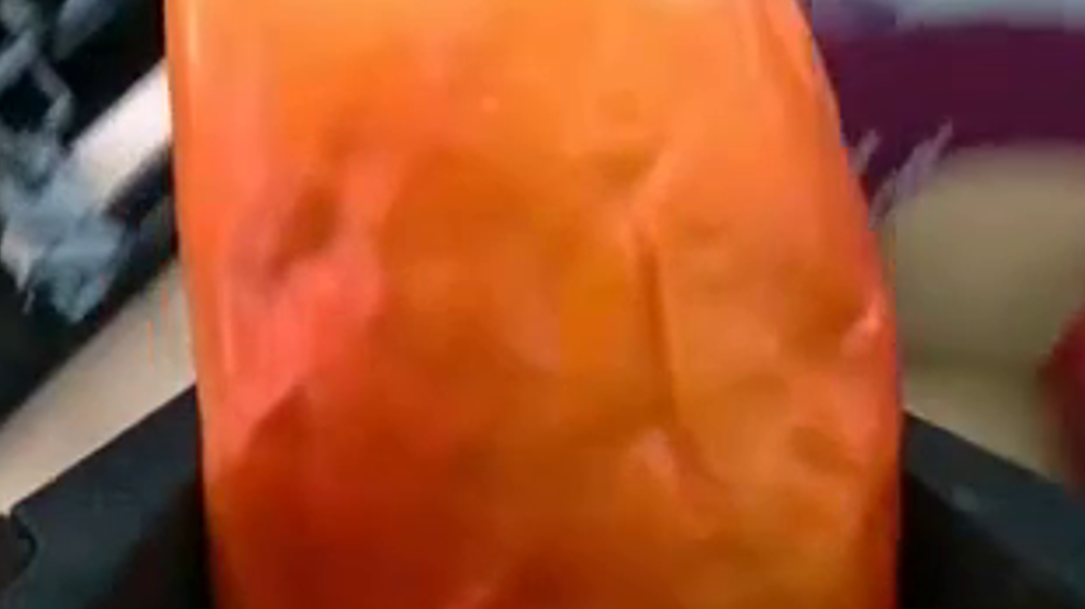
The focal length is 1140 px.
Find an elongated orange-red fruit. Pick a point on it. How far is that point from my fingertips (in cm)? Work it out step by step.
Where the fingertips would meet: at (509, 421), depth ≈ 10.9 cm
Elongated orange-red fruit: at (544, 309), depth ≈ 7.3 cm
Forward = object depth − fingertip depth = 7.3 − 10.9 = -3.6 cm
Right of the fingertips ≈ -0.1 cm
Down from the fingertips ≈ -1.3 cm
Total distance = √(forward² + right² + down²) = √((-3.6)² + (-0.1)² + (-1.3)²) = 3.8 cm
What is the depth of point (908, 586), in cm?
8.0
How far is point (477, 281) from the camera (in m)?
0.073
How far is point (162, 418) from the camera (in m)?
0.094
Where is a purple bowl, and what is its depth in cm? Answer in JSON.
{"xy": [978, 82], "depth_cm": 23.6}
